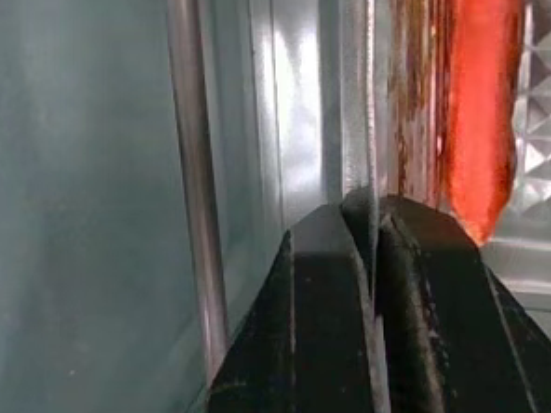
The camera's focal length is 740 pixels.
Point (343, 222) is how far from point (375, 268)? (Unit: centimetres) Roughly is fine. 1 centimetre
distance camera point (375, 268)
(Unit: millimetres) 80 millimetres
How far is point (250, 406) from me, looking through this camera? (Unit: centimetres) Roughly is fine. 6 centimetres
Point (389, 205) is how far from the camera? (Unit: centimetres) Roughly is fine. 8 centimetres
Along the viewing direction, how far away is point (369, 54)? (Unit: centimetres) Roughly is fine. 8 centimetres
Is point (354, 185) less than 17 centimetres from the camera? yes
